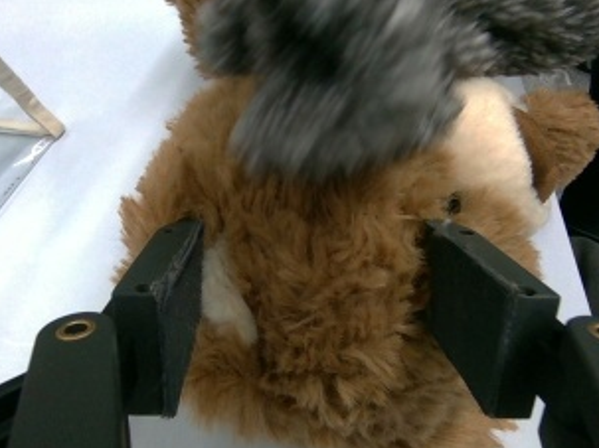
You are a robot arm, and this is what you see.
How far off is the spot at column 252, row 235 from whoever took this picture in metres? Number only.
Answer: 0.090
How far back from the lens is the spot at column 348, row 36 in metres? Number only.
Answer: 0.081
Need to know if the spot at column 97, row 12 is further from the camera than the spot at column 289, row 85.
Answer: yep
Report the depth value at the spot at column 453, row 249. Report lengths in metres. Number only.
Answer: 0.084
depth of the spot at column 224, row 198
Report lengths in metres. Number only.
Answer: 0.091
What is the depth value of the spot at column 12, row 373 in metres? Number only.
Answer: 0.170
